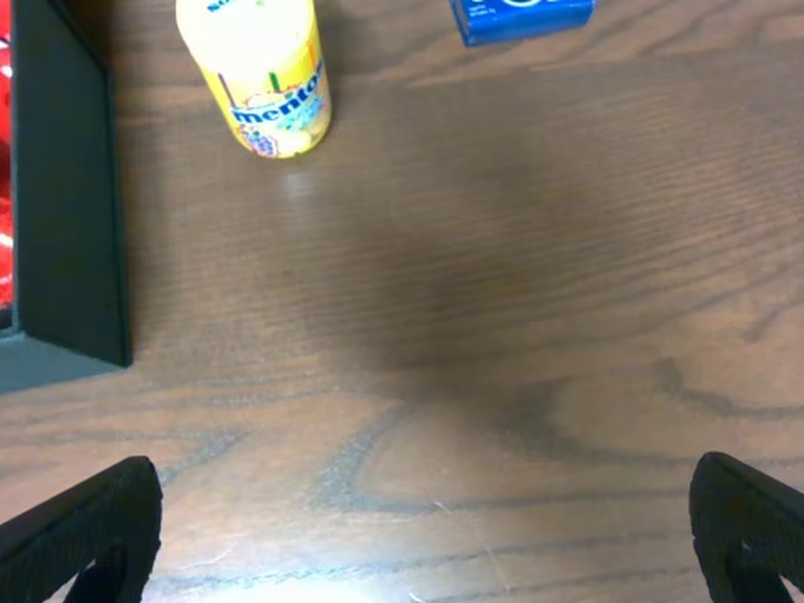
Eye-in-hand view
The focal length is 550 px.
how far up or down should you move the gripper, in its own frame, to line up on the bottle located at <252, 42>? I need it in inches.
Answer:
up: 2.9
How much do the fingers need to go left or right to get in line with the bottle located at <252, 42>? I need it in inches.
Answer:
left: 2.7
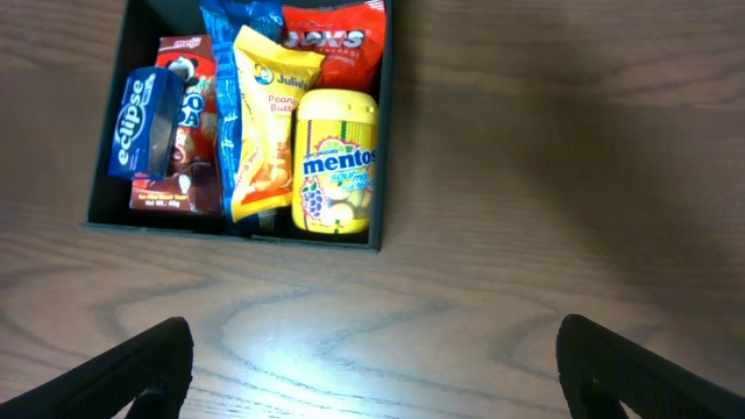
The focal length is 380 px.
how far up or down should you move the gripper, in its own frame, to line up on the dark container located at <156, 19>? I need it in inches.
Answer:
up: 3.3
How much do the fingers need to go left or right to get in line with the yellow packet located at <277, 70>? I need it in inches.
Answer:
left: 2.3
